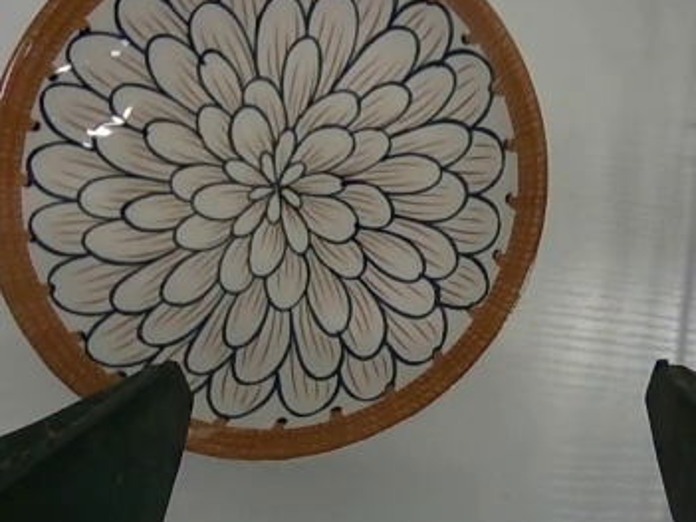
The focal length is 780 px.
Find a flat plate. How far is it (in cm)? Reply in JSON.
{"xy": [264, 177], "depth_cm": 30.5}
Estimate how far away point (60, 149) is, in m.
0.29
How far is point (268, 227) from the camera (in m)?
0.30
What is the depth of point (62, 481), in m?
0.10
